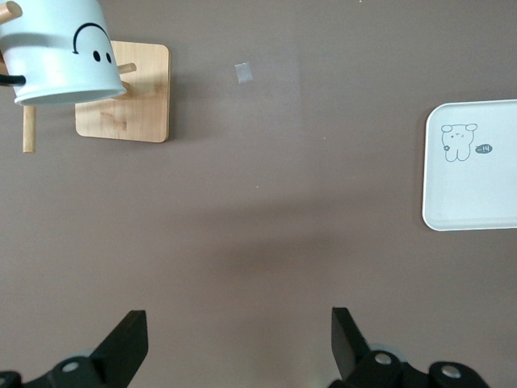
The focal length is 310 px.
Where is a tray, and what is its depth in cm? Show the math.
Pixel: (471, 137)
Endpoints: (469, 103), (469, 229)
Span in the image = 229 − 103 = 126 px
Actual span ≈ 21.9 cm
Depth = focal length × actual span ÷ span in the image = 310 × 21.9 ÷ 126 = 53.9 cm
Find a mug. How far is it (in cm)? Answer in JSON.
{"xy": [56, 48], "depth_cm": 25.5}
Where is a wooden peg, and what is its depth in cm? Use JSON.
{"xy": [29, 111], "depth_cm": 31.6}
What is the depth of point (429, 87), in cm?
51.7
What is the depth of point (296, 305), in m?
0.601
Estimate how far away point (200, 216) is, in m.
0.575
